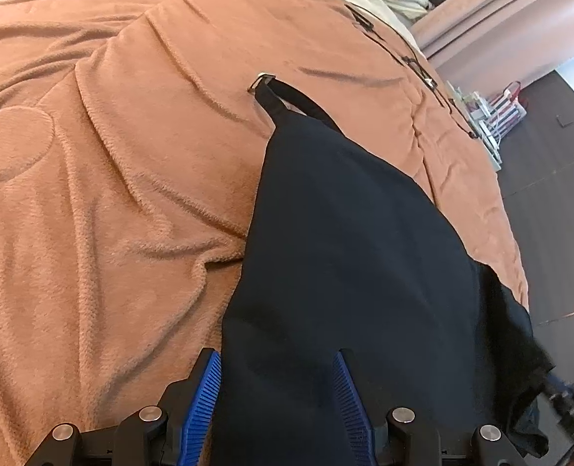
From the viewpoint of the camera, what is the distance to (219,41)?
22.5 centimetres

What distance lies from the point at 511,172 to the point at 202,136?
5.480 ft

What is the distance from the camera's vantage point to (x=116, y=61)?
0.15 metres

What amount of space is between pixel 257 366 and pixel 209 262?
5.2cm

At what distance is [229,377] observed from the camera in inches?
4.24

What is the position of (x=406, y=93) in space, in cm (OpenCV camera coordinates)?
(19.2, -23.1, 42.8)

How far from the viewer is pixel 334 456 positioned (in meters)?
0.10

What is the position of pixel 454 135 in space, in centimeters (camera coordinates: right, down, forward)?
(30.9, -19.1, 48.6)

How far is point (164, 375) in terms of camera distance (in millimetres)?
103

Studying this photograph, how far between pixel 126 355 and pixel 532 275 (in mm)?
1515

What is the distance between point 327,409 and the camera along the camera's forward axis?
111mm

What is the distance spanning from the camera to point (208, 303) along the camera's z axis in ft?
0.42

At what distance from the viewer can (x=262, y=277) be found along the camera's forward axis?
12.8cm

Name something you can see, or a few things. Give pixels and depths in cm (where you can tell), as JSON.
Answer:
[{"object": "blanket", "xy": [48, 229], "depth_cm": 9.8}, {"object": "strap", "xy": [286, 97]}]

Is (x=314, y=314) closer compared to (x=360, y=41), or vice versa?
(x=314, y=314)

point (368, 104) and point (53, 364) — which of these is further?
point (368, 104)

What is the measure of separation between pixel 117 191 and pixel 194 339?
7.6 cm

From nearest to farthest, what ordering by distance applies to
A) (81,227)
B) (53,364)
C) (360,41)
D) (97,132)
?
(53,364) → (81,227) → (97,132) → (360,41)
